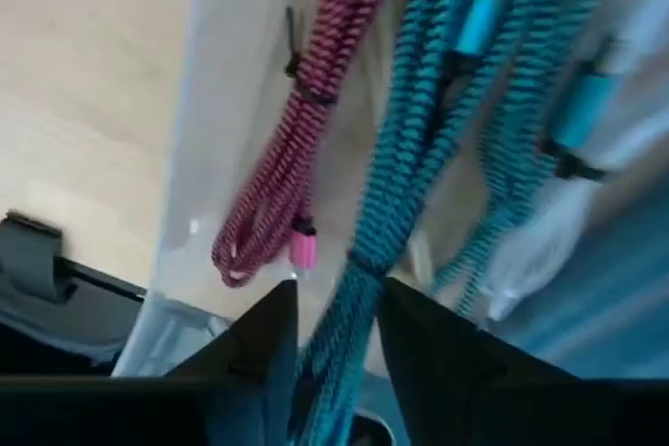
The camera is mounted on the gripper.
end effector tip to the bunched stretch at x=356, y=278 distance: 8 mm
